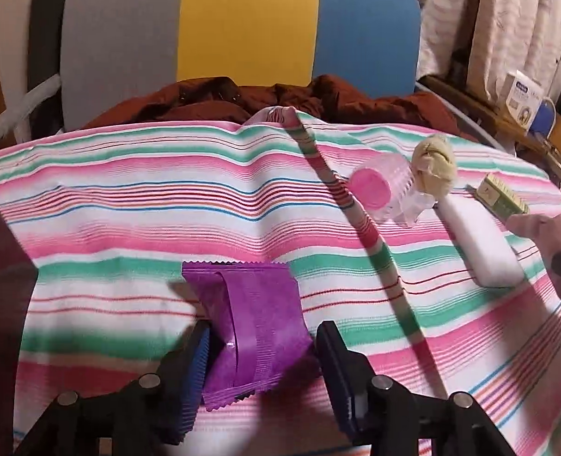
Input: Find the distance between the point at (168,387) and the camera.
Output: The range from the camera to the point at (168,387) is 65 millimeters.
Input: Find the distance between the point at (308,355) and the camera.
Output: The range from the camera to the point at (308,355) is 104 millimeters.
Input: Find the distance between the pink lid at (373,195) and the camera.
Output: The range from the camera to the pink lid at (373,195) is 193 millimeters.
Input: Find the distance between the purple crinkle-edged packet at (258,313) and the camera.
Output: The range from the camera to the purple crinkle-edged packet at (258,313) is 103 millimeters.
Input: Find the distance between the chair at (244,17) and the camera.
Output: The range from the camera to the chair at (244,17) is 612 millimeters.
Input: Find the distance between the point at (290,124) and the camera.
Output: The range from the camera to the point at (290,124) is 293 millimeters.
